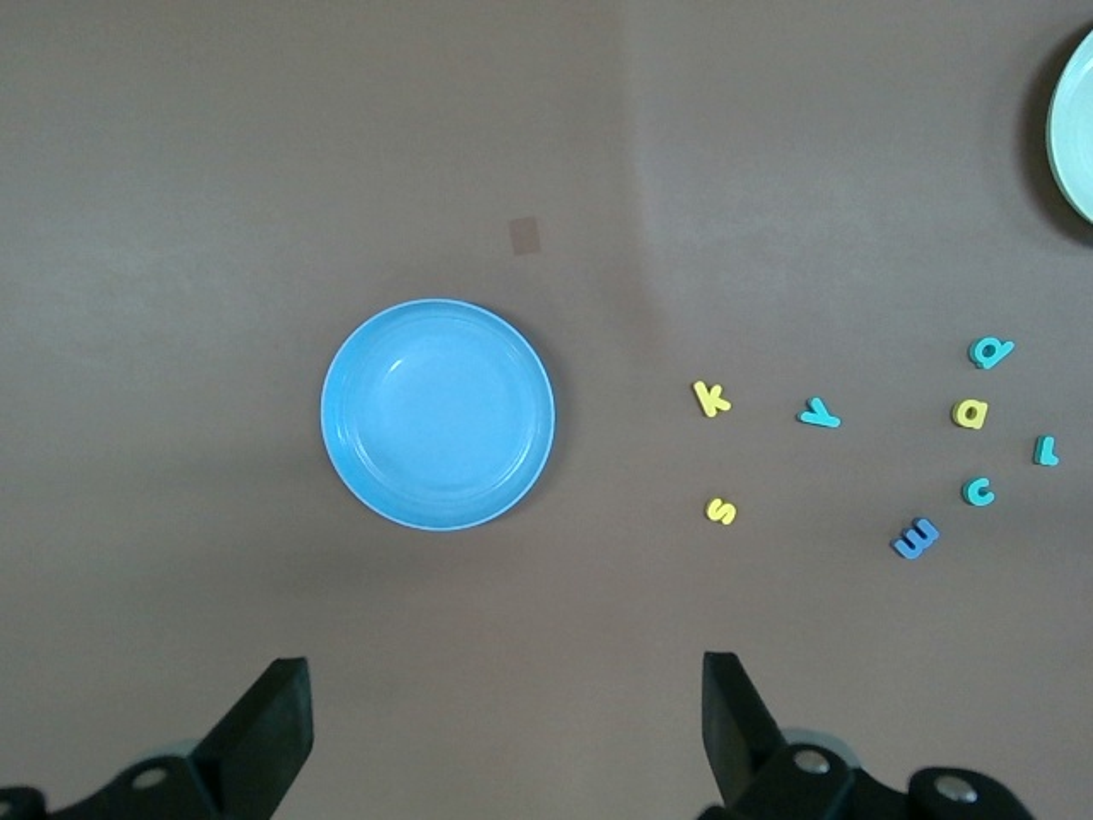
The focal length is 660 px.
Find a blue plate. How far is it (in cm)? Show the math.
Pixel: (438, 400)
Endpoints: (321, 415), (554, 415)
Apparent span = 554 - 321 = 233 px
Actual span ≈ 19.7 cm
Depth = focal length × actual span / apparent span = 660 × 19.7 / 233 = 55.8 cm
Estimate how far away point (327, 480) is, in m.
0.590
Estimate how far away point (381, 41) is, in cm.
54.1
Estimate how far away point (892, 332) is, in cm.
57.1
